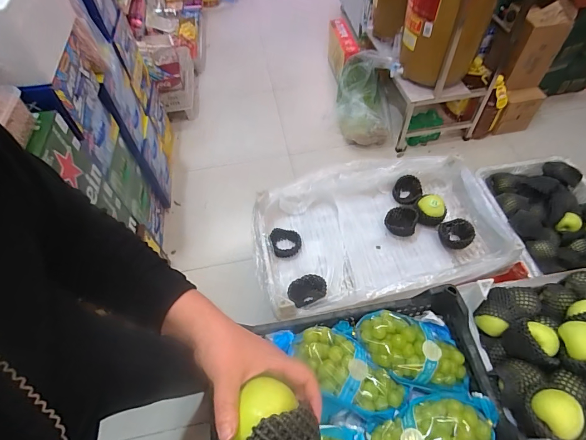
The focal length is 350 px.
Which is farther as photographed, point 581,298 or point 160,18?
point 160,18

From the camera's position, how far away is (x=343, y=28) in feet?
6.814

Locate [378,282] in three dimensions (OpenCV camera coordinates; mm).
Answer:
(237, 171, 963)

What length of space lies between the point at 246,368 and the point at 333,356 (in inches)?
14.15

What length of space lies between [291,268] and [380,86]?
1385 mm

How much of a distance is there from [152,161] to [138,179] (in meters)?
0.131

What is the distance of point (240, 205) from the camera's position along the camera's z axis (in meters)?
1.854

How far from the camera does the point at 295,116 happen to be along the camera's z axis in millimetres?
2150

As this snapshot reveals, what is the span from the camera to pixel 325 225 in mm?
1077

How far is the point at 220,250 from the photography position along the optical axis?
1768 millimetres

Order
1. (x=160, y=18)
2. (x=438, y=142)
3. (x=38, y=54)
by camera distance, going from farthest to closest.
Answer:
1. (x=160, y=18)
2. (x=438, y=142)
3. (x=38, y=54)

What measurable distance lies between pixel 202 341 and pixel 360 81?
69.75 inches

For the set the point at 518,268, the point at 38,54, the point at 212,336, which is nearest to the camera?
the point at 212,336

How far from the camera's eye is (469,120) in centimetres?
181.2

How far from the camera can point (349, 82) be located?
190.9cm

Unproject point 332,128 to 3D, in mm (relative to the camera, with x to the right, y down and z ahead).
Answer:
(221, -506, 1946)

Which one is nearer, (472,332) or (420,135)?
(472,332)

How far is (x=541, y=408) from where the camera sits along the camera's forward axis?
0.544m

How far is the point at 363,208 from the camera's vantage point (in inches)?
43.20

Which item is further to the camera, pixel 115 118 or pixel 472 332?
pixel 115 118

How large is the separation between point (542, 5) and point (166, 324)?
209.0cm

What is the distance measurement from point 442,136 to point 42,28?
174.6 cm

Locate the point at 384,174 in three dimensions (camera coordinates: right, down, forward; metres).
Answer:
(0.292, -0.145, 1.107)
